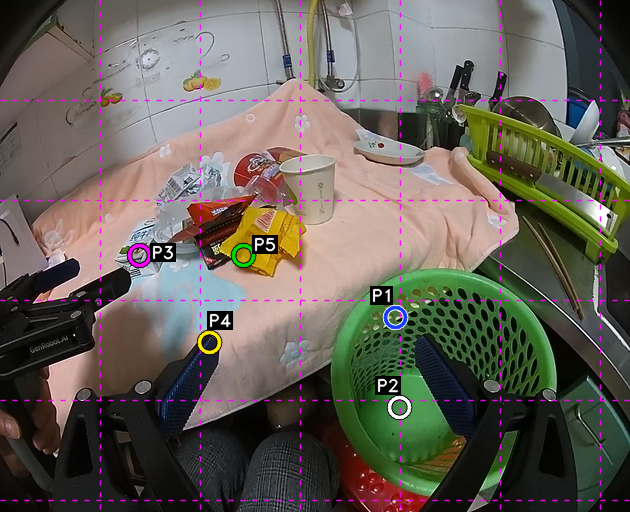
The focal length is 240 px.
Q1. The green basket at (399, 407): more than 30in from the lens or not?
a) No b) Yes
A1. a)

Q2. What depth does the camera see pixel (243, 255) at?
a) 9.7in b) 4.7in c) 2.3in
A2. a)

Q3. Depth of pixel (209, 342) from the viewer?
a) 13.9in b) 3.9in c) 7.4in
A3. b)

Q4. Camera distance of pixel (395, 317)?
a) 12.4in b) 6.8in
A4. a)

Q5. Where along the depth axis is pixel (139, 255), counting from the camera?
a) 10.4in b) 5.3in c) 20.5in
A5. a)

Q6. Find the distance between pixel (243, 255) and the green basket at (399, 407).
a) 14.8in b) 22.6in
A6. a)

